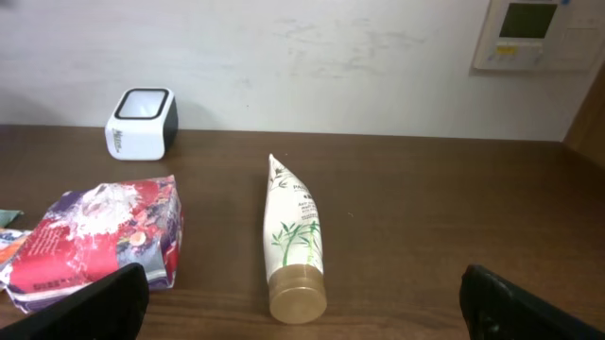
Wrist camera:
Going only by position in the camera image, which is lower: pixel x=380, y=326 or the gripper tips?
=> pixel x=380, y=326
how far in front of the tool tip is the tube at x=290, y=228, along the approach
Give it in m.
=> 0.173
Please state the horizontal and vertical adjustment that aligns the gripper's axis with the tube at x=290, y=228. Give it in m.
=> left by 0.010 / down by 0.103
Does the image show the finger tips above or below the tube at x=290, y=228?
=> below
